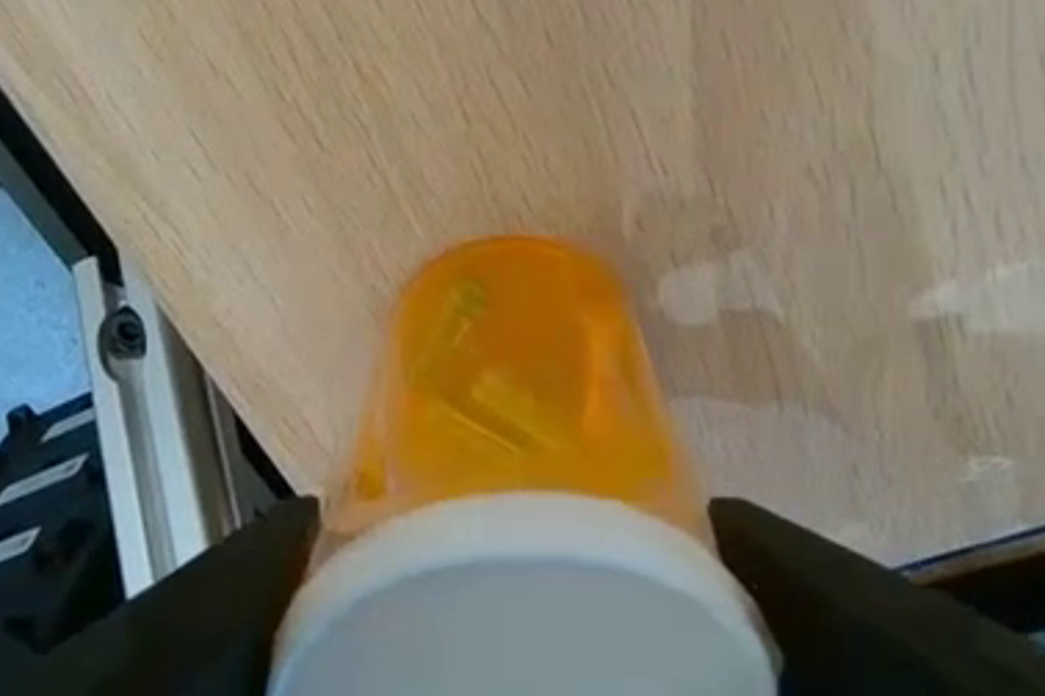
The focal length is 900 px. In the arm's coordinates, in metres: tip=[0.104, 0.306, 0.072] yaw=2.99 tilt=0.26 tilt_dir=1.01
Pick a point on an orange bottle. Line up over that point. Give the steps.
Orange bottle: pixel (512, 393)
Spot straight below the gripper: (525, 525)
Error right in the picture ≈ -0.002 m
Error up in the picture ≈ 0.023 m
Picture right, in the arm's axes = (cos(yaw), sin(yaw)) = (cos(2.99), sin(2.99)) = (-0.989, 0.151)
Picture up, in the arm's axes = (-sin(yaw), cos(yaw)) = (-0.151, -0.989)
Move = error right × picture right + error up × picture up = -0.002 × (-0.989, 0.151) + 0.023 × (-0.151, -0.989) = (-0.001, -0.023) m
New position = tip + move = (0.104, 0.306) + (-0.001, -0.023) = (0.103, 0.283) m
Length of the move = √((-0.001)² + (-0.023)²) = 0.023 m
Already lined up (within 0.02 m)? 0.023 ≥ 0.02, so no
